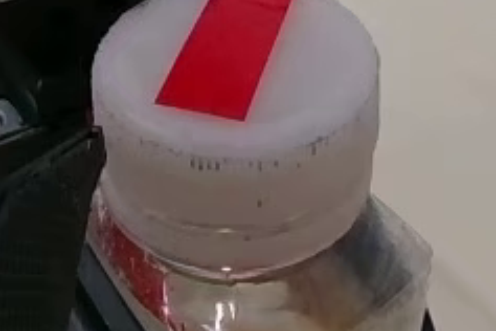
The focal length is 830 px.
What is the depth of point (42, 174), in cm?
8.1
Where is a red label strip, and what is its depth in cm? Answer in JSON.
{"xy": [214, 78], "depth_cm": 11.3}
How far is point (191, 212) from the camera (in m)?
0.109
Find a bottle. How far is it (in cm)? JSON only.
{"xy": [275, 283], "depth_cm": 11.9}
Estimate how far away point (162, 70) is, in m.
0.116
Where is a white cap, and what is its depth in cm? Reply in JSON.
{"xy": [256, 193], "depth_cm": 10.7}
